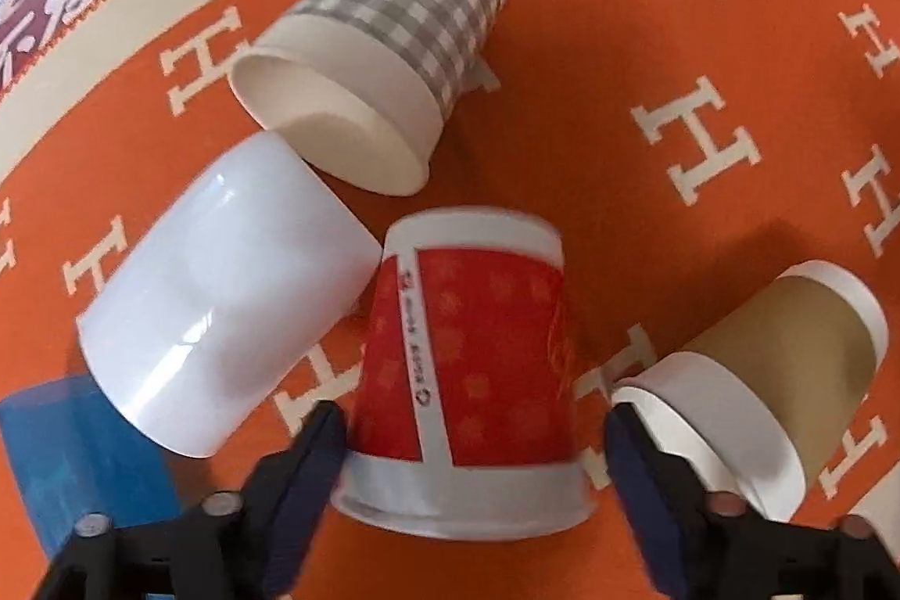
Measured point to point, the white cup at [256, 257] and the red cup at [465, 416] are 71 mm apart.
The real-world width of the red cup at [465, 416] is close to 53 mm.
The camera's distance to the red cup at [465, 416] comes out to 106 mm.
